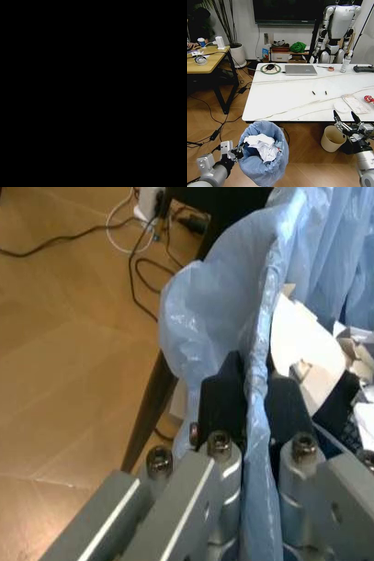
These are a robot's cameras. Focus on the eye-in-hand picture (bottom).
farther from lens, point <141, 434> or point <150, 353> ... point <150, 353>
point <3, 279> camera depth ... 99.9 centimeters
point <193, 240> depth ... 130.2 centimeters
point <95, 404> camera distance ... 92.1 centimeters
